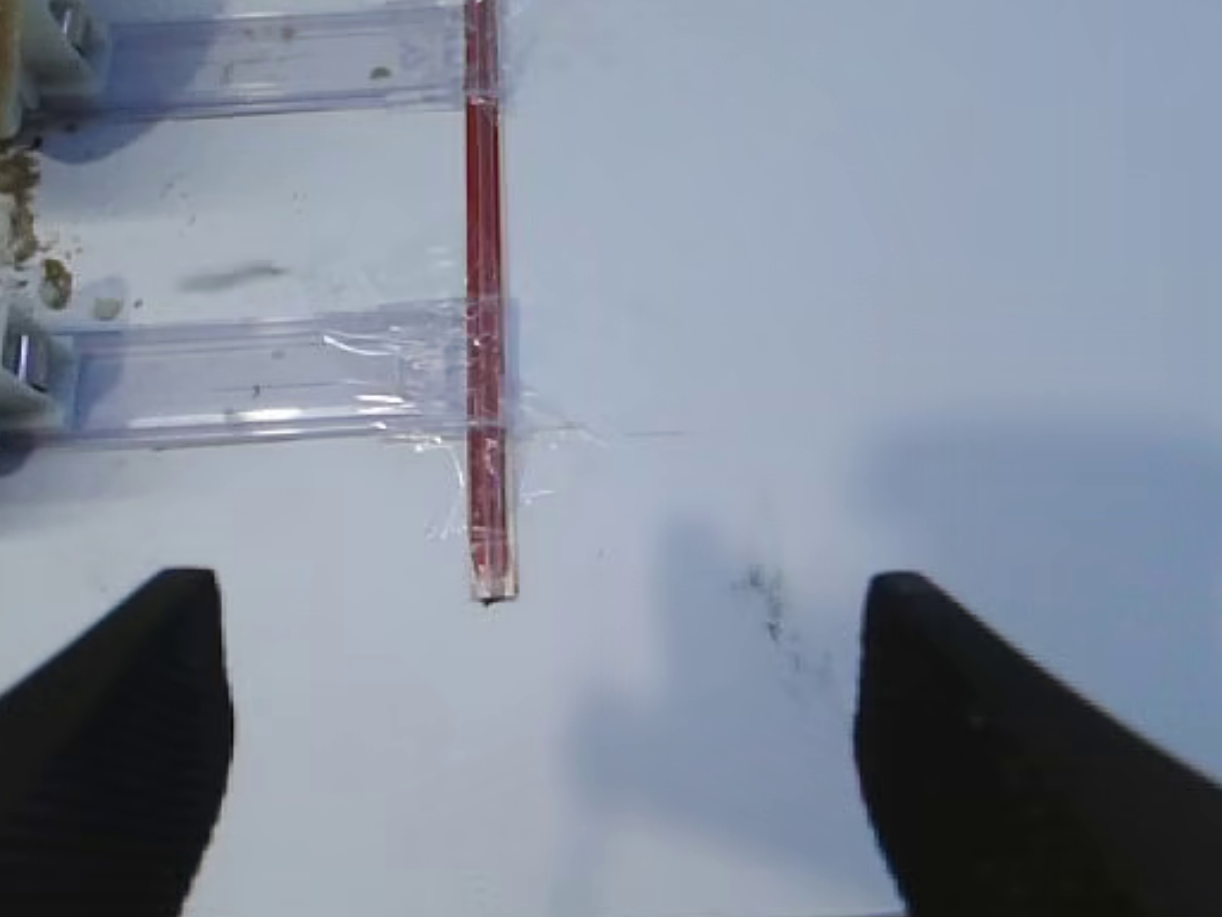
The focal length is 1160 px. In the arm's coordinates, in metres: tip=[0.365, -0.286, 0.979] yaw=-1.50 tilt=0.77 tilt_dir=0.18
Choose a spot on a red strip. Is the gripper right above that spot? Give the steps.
Red strip: pixel (494, 563)
Going straight down, the gripper lands at: (613, 747)
Offset right in the image ~ -0.030 m
Offset up in the image ~ 0.045 m
Image right, in the arm's axes = (cos(yaw), sin(yaw)) = (cos(-1.50), sin(-1.50)) = (0.071, -0.997)
Image up, in the arm's axes = (-sin(yaw), cos(yaw)) = (0.997, 0.071)
Move = offset right * image right + offset up * image up = -0.030 * (0.071, -0.997) + 0.045 * (0.997, 0.071) = (0.043, 0.033) m
Goal = tip + move = (0.365, -0.286) + (0.043, 0.033) = (0.408, -0.253) m
Length of the move = sqrt(0.043**2 + 0.033**2) = 0.054 m
Lined up (within 0.02 m)? 0.054 >= 0.02, so no
